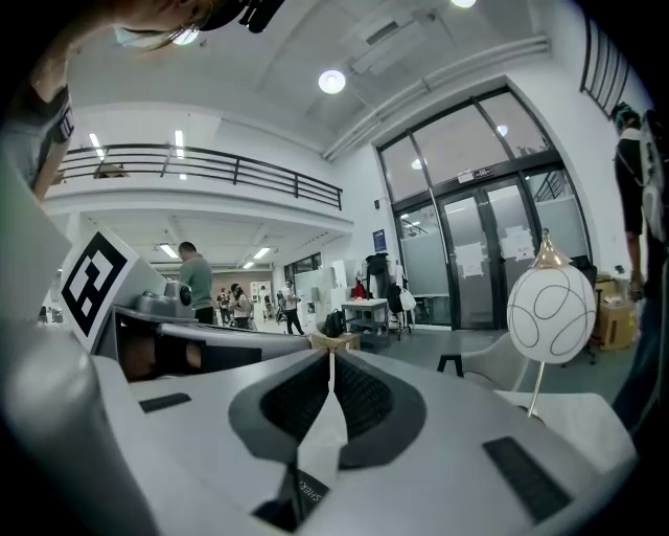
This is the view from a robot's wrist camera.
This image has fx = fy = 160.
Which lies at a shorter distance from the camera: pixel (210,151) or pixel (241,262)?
Going with pixel (210,151).
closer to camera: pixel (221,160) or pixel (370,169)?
Going with pixel (221,160).
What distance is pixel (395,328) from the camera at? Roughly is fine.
About 9 ft.
